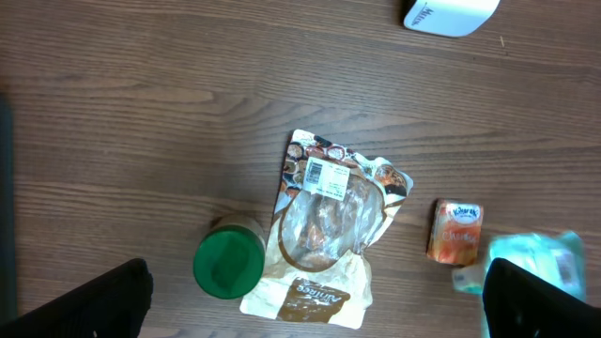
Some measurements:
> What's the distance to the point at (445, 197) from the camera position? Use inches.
15.5 inches
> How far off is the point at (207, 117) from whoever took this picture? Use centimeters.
35.9 centimeters
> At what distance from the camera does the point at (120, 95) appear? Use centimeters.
34.8 centimeters
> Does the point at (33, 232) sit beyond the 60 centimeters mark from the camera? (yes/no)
no
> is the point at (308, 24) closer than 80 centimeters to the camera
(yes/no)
yes
